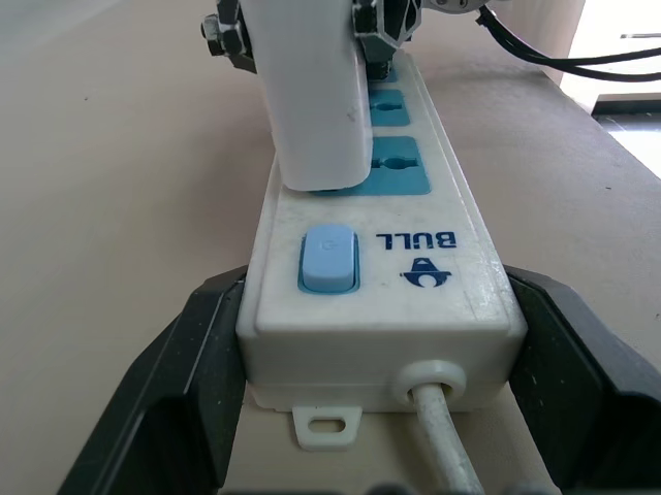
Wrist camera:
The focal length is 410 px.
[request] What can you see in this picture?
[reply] A white BULL power strip with blue sockets and a blue button sits between two black gripper fingers on a plain beige surface, with a white cord coming out of its near end.
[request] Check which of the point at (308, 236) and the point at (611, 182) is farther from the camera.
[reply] The point at (611, 182)
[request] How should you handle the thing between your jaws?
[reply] Hold it gently by its sides, without pulling on its cord or pressing its button.
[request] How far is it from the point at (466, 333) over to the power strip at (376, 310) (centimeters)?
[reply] 1.8 centimetres
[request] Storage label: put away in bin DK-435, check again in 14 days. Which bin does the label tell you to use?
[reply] The label says to use bin DK-435.
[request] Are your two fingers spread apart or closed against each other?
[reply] Spread apart
